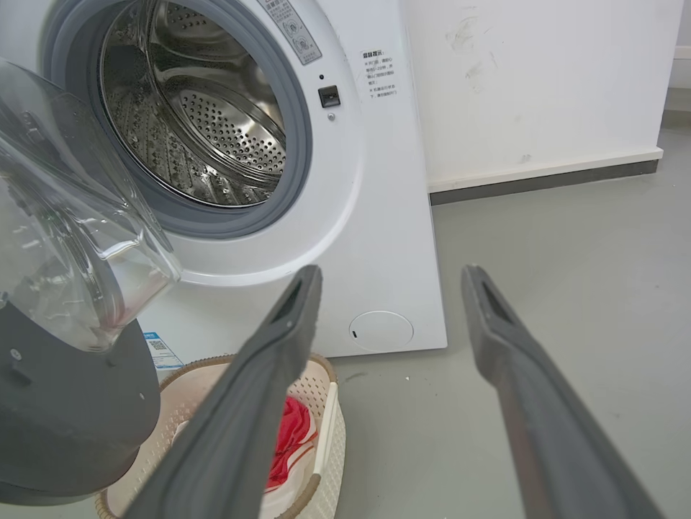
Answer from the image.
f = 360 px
[request] What's the distance to point (640, 189) from the camera position? Give it in cm.
[reply] Relative to the camera, point (640, 189) sits at a depth of 90.7 cm.
[request] Find the depth of point (463, 19). Give it in cm.
[reply] The distance between the lens and point (463, 19) is 82.0 cm.
[request] How far is point (363, 360) from point (656, 426)? Give it in cm.
[reply] The straight-line distance between point (363, 360) and point (656, 426) is 48.6 cm.
[request] What is the depth value of point (363, 360)? Give it in cm.
[reply] The distance from the camera to point (363, 360) is 71.0 cm.
[request] Between point (463, 19) and point (640, 189), how far is it? Give it in cm.
[reply] Point (640, 189) and point (463, 19) sit about 67.1 cm from each other.
[request] hey which is further back, point (620, 192) or point (656, 426)
[reply] Between point (620, 192) and point (656, 426), the greater distance from the camera belongs to point (620, 192).
[request] Guess how far point (184, 205) is from the lens. Give it in cm.
[reply] Point (184, 205) has a depth from the camera of 60.3 cm.
